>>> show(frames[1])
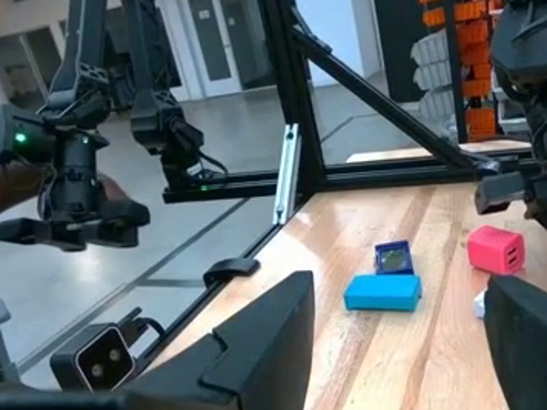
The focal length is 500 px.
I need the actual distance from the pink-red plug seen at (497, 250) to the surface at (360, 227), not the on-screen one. 201 mm
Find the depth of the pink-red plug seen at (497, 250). 405 mm
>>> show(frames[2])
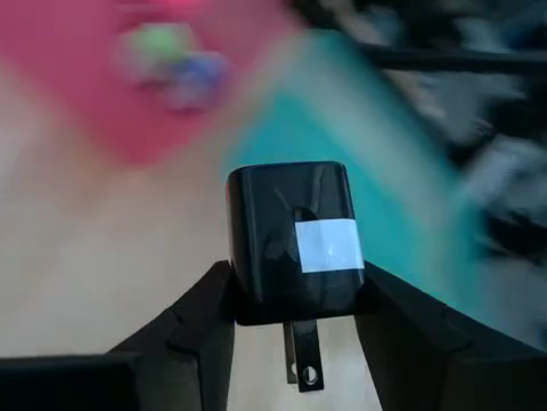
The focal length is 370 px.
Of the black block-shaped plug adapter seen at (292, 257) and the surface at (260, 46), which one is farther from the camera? the surface at (260, 46)
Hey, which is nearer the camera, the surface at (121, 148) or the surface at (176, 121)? the surface at (121, 148)
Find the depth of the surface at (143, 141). 226 mm
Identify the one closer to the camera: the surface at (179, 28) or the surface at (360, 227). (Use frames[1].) the surface at (360, 227)
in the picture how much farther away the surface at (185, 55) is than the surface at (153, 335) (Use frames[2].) 194 mm
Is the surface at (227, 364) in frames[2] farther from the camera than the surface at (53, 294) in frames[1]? no
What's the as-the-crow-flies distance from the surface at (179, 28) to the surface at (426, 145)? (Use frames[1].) 4867 mm
